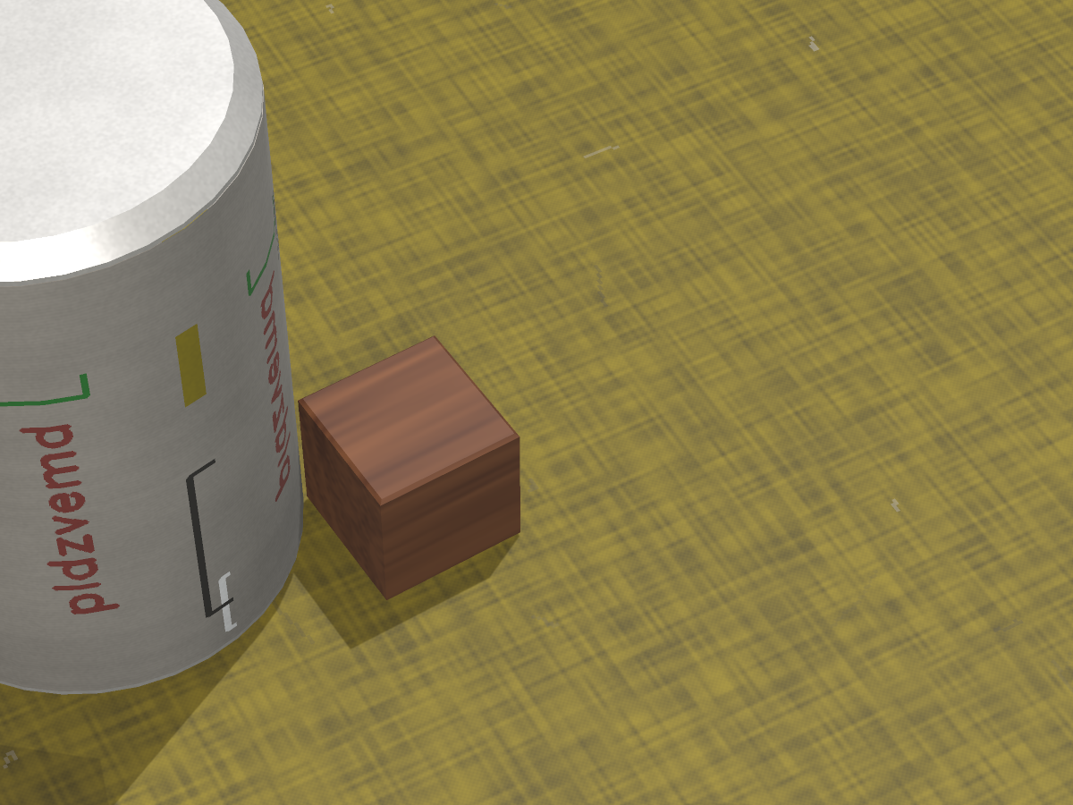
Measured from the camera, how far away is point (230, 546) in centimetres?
48.3

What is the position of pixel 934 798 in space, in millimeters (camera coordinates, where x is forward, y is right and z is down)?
(485, 66, 66)

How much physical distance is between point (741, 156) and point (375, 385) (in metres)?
0.113

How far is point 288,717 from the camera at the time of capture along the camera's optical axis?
496mm

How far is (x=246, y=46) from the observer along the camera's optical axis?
1.467 feet

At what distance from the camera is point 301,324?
21.83 inches

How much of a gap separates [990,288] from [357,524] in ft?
0.448

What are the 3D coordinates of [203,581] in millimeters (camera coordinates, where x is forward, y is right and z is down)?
(484, -55, 30)

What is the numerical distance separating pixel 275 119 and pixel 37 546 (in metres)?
0.153

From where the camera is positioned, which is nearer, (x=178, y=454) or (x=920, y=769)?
(x=178, y=454)

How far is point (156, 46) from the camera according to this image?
0.443m

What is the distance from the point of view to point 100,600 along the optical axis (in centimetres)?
47.5

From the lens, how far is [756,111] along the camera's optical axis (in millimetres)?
592

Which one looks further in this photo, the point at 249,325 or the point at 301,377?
the point at 301,377

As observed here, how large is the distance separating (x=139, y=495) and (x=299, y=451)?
0.255ft

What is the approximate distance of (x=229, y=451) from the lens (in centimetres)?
46.8

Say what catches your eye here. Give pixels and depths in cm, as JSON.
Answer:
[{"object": "cube", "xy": [410, 466], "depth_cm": 49.6}]

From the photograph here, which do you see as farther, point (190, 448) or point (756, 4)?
point (756, 4)
